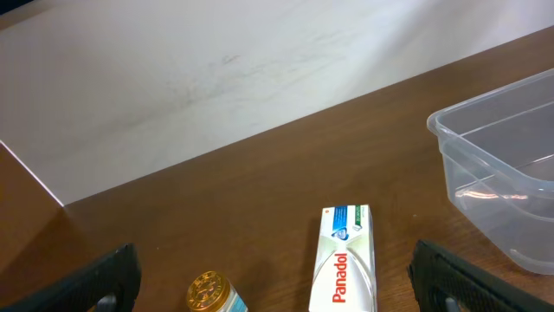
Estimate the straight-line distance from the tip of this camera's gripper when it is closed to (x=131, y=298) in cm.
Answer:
4.8

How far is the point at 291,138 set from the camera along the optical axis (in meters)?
0.559

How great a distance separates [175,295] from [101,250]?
0.213 metres

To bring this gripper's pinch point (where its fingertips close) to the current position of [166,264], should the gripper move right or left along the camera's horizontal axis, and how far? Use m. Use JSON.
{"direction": "left", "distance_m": 0.146}

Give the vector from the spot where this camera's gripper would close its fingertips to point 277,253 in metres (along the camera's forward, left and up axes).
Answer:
(0.227, -0.001, -0.077)

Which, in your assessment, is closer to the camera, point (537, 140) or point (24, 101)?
point (537, 140)

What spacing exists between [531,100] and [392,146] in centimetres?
17.1

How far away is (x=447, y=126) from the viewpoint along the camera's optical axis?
0.272m

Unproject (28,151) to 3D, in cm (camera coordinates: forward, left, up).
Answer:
(60.9, 54.4, 1.2)

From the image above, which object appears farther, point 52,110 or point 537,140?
point 52,110

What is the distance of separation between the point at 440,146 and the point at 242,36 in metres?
0.422

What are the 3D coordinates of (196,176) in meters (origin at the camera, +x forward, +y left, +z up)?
(0.560, 0.162, -0.039)

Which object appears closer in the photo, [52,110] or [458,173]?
[458,173]

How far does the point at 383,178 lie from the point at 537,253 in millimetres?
176

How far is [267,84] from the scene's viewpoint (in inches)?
23.15

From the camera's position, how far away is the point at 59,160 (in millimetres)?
623

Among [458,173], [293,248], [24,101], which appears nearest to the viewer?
[458,173]

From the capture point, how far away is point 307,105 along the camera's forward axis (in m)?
0.615

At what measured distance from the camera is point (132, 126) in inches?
23.75

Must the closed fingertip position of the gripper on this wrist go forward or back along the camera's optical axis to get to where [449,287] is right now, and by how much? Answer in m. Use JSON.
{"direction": "back", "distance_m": 0.021}

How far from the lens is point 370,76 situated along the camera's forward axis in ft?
1.965

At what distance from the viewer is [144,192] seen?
1.902ft

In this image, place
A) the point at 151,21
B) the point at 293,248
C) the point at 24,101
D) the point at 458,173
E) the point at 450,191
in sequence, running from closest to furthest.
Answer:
the point at 458,173 < the point at 450,191 < the point at 293,248 < the point at 151,21 < the point at 24,101

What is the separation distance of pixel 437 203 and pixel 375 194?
0.227 feet

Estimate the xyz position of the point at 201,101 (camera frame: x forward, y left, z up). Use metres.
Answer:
(0.593, 0.160, 0.116)

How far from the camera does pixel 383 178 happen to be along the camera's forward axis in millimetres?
366

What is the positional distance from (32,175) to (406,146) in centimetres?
78.2
